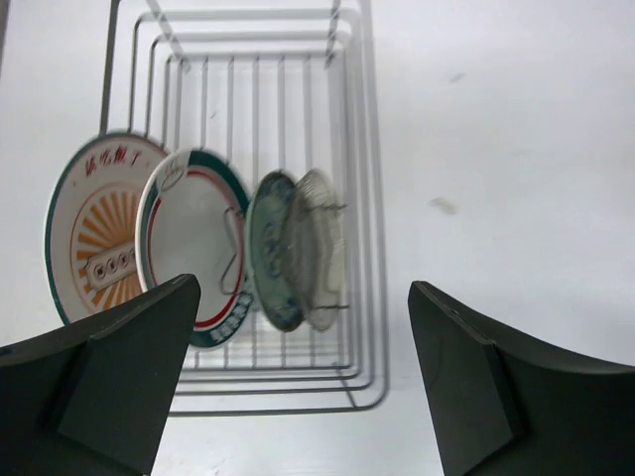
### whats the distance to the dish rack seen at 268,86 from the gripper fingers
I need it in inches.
Approximately 15.4 inches.

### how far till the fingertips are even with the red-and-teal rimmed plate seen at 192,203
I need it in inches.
Approximately 6.5 inches.

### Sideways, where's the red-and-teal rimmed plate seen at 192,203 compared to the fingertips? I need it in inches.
Left by 4.2 inches.

